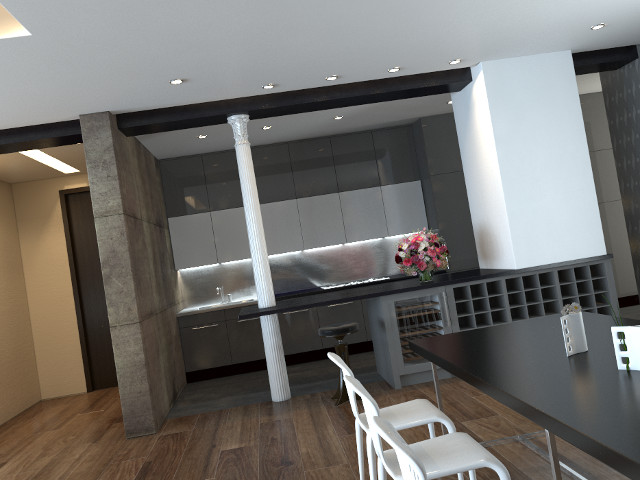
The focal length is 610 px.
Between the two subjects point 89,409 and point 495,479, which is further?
point 89,409

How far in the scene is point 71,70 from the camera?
4.41m

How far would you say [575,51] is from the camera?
20.1ft

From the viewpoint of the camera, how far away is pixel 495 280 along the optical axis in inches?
234

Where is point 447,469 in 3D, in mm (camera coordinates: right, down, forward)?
(520, 933, 2494)

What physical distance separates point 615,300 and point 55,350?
6.96m

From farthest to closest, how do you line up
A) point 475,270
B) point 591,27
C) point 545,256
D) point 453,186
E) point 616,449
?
point 453,186, point 475,270, point 545,256, point 591,27, point 616,449

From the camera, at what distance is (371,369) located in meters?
6.93

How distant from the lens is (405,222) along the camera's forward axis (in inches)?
337

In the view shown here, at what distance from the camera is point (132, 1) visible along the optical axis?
3.48 m

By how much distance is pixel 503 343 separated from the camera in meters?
3.43

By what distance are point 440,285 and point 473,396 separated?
112 cm

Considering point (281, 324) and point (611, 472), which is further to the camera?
point (281, 324)

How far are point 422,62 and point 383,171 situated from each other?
2.97m

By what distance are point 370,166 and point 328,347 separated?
2574 mm

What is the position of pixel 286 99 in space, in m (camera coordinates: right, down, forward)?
(-0.33, -1.40, 6.05)

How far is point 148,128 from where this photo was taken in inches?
239

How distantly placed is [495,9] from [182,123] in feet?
10.3

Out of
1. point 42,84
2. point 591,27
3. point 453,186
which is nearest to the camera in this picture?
point 42,84

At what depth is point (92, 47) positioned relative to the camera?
4058mm

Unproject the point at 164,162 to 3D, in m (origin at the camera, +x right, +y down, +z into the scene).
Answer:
(-2.13, -1.06, 8.27)

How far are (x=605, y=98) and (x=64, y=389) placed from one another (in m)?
7.84

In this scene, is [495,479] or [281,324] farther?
[281,324]
